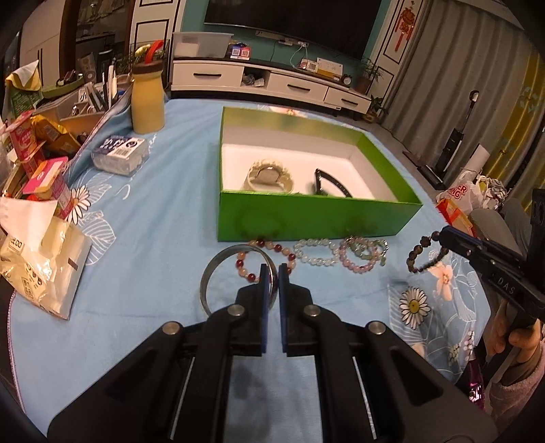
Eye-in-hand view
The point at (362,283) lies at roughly 0.228 m from the camera.
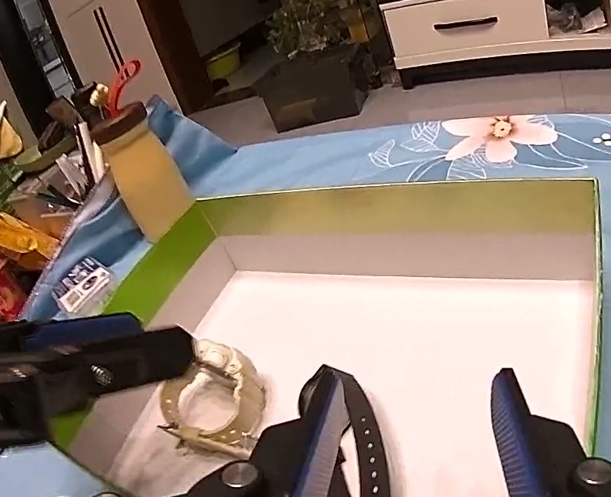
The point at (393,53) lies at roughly 1.734 m from the camera.
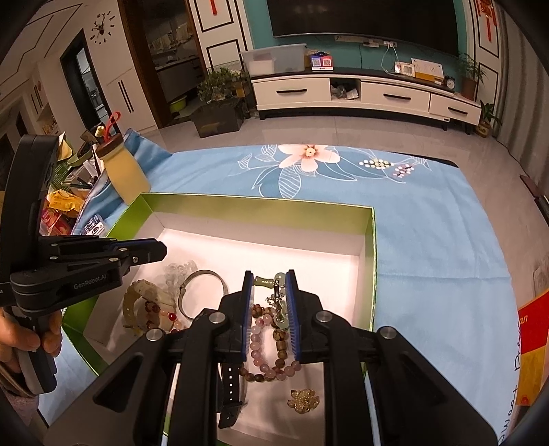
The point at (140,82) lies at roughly 1.700 m from the camera.
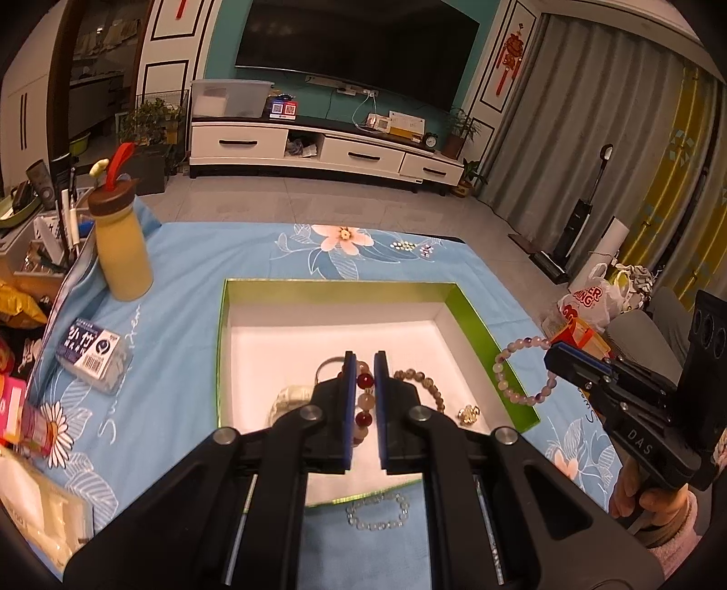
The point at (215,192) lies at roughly 1.373 m from the camera.
